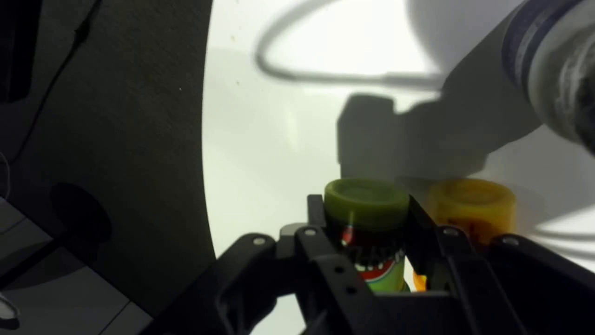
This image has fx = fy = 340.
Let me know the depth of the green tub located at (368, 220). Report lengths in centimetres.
14.4 cm.
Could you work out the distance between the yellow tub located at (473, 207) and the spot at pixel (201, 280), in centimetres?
12.3 cm.
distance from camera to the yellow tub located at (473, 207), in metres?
0.156 m.
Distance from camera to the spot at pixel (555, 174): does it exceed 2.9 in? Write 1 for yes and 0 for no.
1
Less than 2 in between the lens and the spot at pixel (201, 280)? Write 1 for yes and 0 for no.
0
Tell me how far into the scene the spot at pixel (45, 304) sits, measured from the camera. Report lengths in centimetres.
164.3 cm.
